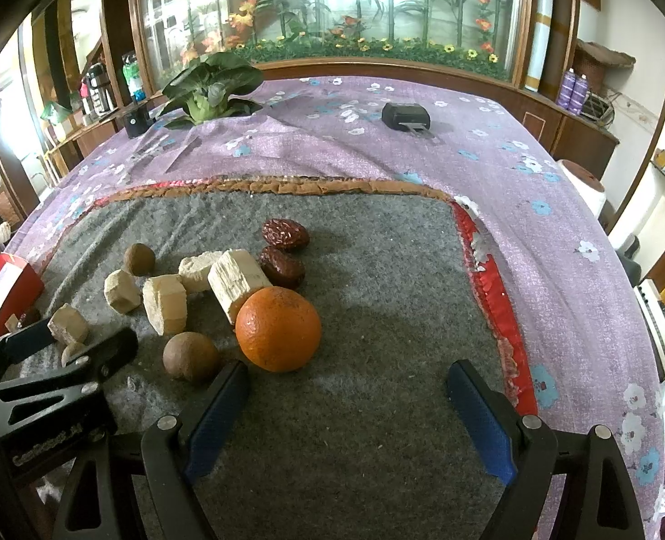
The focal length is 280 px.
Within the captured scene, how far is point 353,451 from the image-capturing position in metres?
0.092

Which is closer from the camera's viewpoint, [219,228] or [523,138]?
[219,228]

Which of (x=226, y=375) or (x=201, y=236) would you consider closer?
(x=226, y=375)

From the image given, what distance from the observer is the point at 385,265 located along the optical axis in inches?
5.95

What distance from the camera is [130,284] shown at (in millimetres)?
136

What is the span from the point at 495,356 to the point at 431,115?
0.356m

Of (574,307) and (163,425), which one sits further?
(574,307)

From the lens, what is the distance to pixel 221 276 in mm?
123

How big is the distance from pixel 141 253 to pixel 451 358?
0.184m

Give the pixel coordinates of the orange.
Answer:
(278, 328)

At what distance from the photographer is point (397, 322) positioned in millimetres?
128

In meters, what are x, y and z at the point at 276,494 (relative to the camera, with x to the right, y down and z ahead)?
(-0.023, 0.086, 0.080)

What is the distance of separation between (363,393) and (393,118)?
0.296 metres

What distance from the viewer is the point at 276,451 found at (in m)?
0.093

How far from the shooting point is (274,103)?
0.404 meters

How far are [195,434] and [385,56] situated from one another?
4.419 ft

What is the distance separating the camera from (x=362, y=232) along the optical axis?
16.8 centimetres

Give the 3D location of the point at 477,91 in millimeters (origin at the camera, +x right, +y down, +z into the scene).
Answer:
(631, -816, 941)

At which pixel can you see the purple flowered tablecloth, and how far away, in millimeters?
(387, 149), 257 millimeters
